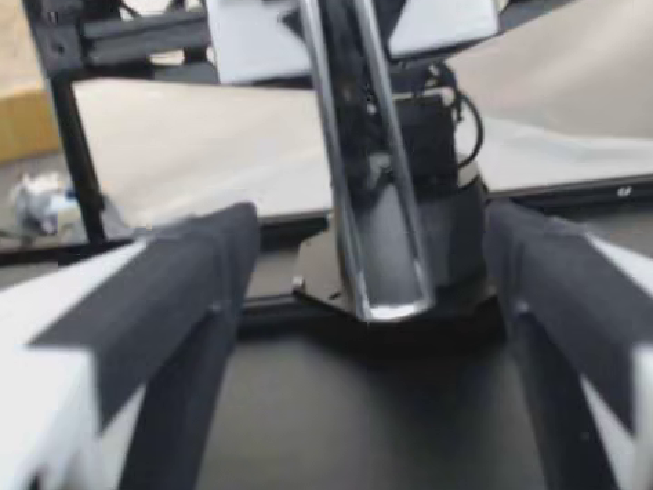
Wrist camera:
- Quick one: depth of the point at (171, 198)?
- 98.1 cm
- Which would the camera see as farther away: the point at (349, 307) or the point at (634, 14)?
- the point at (634, 14)
- What's farther from the viewpoint: the point at (454, 280) or the point at (598, 54)?
- the point at (598, 54)
- What's the camera depth reading for the point at (120, 193)?
- 94.9 cm
- Could you estimate how far the point at (558, 200) is from the camera?
- 86.4 cm
